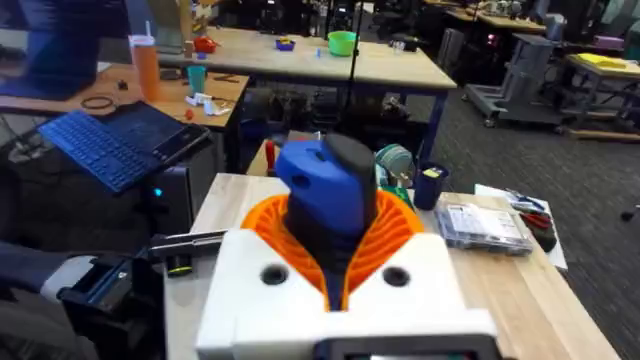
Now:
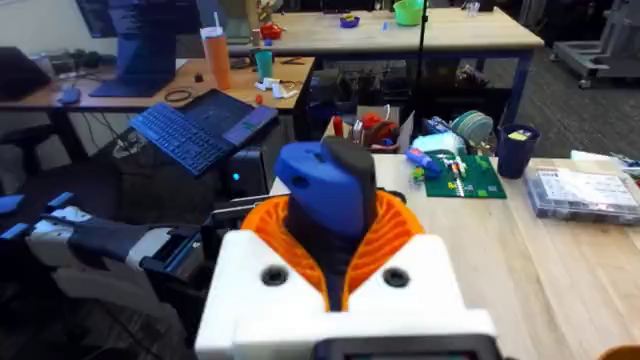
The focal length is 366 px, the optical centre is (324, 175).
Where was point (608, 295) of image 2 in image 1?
[497, 317]
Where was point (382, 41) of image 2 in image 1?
[315, 67]
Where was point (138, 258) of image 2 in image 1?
[56, 289]
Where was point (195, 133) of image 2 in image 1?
[117, 147]
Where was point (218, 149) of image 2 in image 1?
[143, 166]
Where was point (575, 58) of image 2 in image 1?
[481, 100]
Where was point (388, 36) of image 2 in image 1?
[321, 63]
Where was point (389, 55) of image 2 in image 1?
[321, 82]
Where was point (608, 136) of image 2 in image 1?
[505, 171]
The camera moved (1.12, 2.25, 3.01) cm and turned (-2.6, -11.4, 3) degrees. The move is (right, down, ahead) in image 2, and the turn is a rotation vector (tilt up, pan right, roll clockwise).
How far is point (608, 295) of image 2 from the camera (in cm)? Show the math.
Match in image 1: (497, 317)
Lens distortion: small
Without the rotation = (497, 317) rotated by (2.6, 11.4, -3) degrees = (601, 303)
Disparity in y = 303 - 295 = 8 px, too small to triangulate
Depth ≈ 56.5 cm
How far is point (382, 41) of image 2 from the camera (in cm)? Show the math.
Match in image 1: (315, 67)
Lens distortion: small
Without the rotation = (315, 67) rotated by (2.6, 11.4, -3) degrees = (383, 46)
Disparity in y = 46 - 41 = 5 px, too small to triangulate
Depth ≈ 212.5 cm
